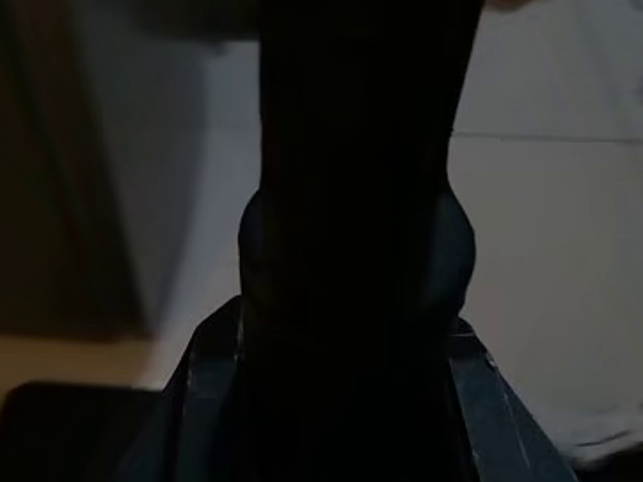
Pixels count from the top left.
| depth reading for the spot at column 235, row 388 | 2.9 inches. |
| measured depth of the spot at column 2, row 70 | 24.3 inches. |
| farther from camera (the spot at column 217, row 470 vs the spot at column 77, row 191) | The spot at column 77, row 191. |
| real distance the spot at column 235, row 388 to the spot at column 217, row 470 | 0.4 inches. |
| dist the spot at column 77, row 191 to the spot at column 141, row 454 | 28.1 inches. |
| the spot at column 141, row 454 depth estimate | 2.8 inches. |
